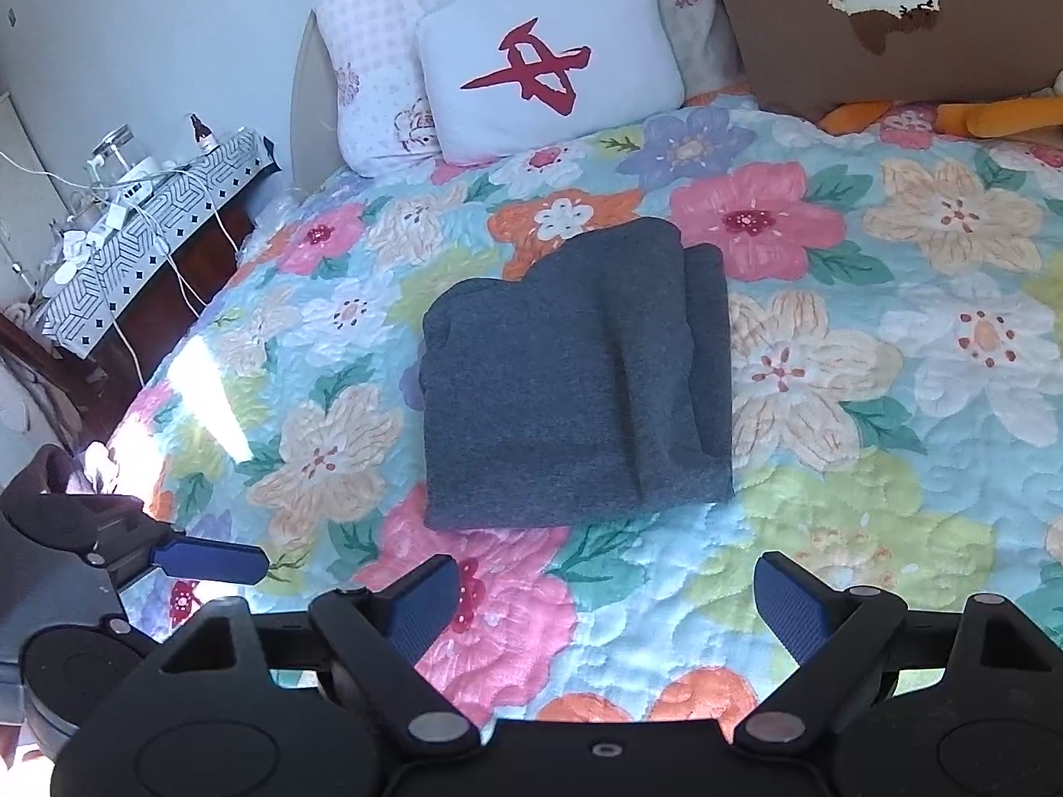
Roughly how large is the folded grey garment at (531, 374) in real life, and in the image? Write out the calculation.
Actual size: about 20.6 cm
Opposite edges: (418, 380), (731, 366)
Size in the image = sqrt((731 - 418)^2 + (380 - 366)^2) = 313 px
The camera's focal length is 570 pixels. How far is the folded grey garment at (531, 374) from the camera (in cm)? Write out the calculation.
Distance = focal length * actual size / size in the image = 570 * 20.6 / 313 = 37.5 cm
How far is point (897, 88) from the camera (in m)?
0.464
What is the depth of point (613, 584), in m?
0.284
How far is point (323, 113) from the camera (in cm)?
91.9
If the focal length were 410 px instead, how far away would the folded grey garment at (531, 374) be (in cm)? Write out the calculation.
Distance = focal length * actual size / size in the image = 410 * 20.6 / 313 = 27.0 cm
